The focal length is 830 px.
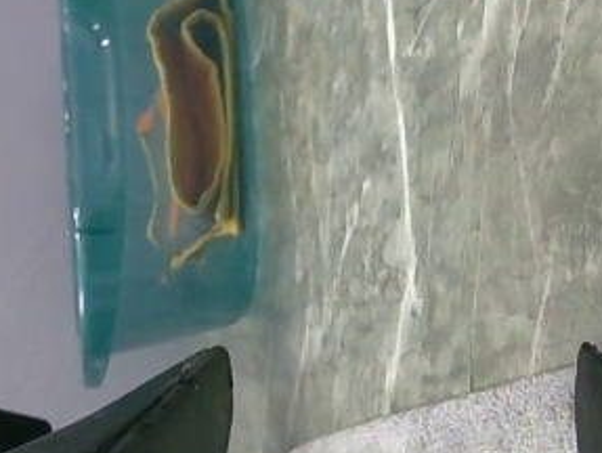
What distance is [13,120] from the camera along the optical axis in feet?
2.33

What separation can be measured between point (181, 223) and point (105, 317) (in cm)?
5.6

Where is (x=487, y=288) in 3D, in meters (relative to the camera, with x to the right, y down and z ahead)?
(0.043, 0.014, 0.188)

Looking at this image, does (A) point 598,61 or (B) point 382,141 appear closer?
(A) point 598,61

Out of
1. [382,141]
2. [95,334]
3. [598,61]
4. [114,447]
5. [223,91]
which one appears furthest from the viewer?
[223,91]

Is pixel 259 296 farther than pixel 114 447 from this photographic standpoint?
Yes

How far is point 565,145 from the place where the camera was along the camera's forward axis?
0.510ft

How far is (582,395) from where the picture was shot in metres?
0.14

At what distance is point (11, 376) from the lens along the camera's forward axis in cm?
69.6

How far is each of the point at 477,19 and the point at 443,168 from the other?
0.04 metres

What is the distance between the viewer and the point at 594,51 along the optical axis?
0.476ft

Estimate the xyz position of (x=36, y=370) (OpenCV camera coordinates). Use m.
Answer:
(-0.211, 0.117, 0.701)

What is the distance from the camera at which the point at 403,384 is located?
24.1 centimetres

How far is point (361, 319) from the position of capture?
0.28 meters

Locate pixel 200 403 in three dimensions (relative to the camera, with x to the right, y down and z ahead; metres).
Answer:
(-0.015, 0.028, 0.132)

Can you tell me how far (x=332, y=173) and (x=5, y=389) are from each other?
0.49 m

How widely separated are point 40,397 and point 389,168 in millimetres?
533

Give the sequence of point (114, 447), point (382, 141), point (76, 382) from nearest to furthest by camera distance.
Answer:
point (114, 447)
point (382, 141)
point (76, 382)

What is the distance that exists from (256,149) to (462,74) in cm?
23.0

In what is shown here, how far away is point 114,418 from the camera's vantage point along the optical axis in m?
0.11

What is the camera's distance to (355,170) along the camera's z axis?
27.6 centimetres

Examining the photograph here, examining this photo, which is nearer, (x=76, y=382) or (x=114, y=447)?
(x=114, y=447)

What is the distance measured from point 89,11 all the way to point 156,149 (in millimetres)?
64
